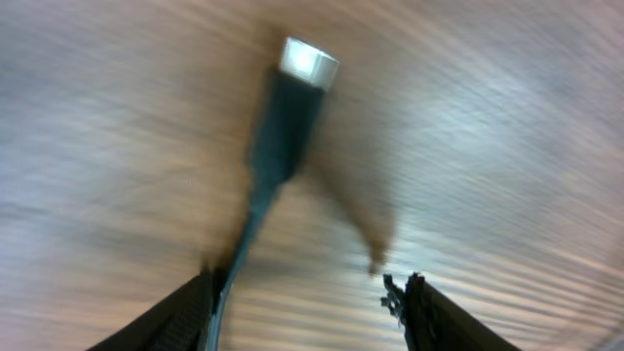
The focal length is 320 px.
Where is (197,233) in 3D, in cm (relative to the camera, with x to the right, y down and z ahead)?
(-3.1, 1.6, 8.6)

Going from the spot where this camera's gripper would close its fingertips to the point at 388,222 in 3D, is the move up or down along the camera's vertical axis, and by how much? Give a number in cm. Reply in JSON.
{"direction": "up", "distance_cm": 2.0}

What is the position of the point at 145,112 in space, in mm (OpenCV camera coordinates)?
(-35, -13, 68)

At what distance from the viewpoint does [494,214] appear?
0.323 feet

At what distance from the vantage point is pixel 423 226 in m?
0.10

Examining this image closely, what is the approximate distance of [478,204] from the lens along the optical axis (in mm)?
95

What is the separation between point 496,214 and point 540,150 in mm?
23

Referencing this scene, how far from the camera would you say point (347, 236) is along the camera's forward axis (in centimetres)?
9.4

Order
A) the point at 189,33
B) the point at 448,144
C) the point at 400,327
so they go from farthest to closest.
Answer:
the point at 400,327 → the point at 448,144 → the point at 189,33

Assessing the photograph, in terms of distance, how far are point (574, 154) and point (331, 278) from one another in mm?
81

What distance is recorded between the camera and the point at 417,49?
0.07 metres

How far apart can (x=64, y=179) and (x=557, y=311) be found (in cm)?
18.3

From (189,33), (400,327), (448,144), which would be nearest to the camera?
(189,33)

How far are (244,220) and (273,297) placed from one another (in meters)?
0.03

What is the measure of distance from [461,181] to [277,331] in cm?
8.1

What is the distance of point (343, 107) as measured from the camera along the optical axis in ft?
0.24

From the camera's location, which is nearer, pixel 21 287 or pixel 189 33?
pixel 189 33

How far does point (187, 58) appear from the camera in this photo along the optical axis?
63 millimetres

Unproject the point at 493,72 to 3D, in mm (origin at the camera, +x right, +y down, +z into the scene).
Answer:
(44, -24, 74)

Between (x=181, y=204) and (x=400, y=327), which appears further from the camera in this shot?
(x=400, y=327)

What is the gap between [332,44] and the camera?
6.6 centimetres

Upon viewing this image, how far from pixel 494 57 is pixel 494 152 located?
0.03 metres

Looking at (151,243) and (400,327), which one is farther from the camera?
(400,327)

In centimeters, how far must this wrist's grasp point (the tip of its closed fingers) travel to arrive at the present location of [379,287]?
2.9

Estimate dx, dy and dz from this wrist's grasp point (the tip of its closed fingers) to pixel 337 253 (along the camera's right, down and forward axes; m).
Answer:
(0.009, -0.010, 0.003)

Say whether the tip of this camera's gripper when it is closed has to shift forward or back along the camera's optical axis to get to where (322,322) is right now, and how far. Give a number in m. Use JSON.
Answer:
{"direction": "forward", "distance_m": 0.020}

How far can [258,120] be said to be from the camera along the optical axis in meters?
0.07
